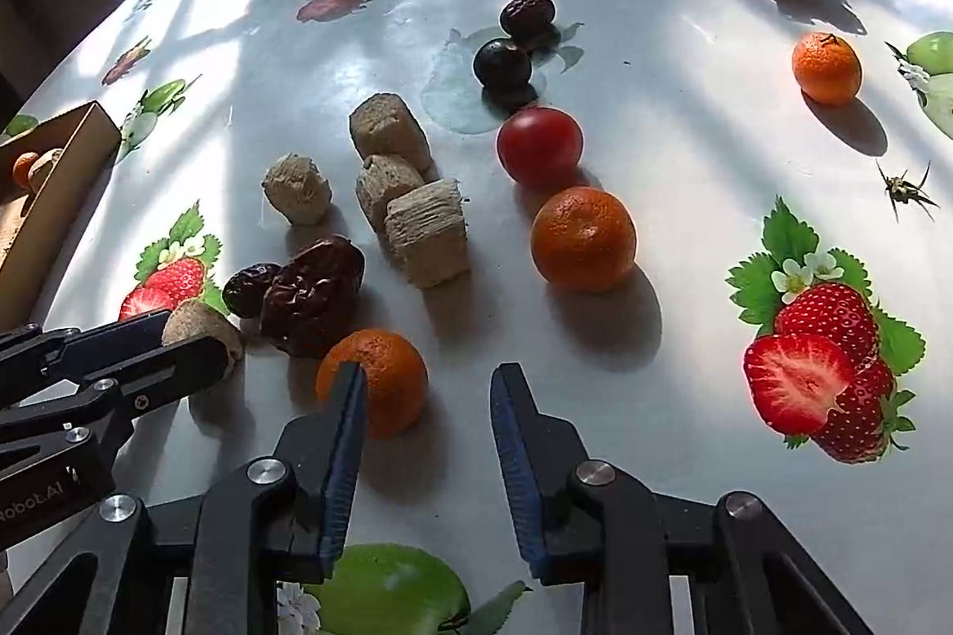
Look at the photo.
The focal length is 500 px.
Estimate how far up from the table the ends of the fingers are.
2.4 centimeters
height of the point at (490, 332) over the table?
0.0 centimeters
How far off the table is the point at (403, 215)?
2.7 centimeters
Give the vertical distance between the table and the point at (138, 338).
2.1 centimeters
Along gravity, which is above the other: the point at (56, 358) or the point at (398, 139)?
the point at (56, 358)
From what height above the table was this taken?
14.5 centimeters
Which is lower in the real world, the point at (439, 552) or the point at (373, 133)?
the point at (439, 552)
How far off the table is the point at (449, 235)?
2.3 centimeters
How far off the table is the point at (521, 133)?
2.3 centimeters
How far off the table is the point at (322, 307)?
1.9 centimeters
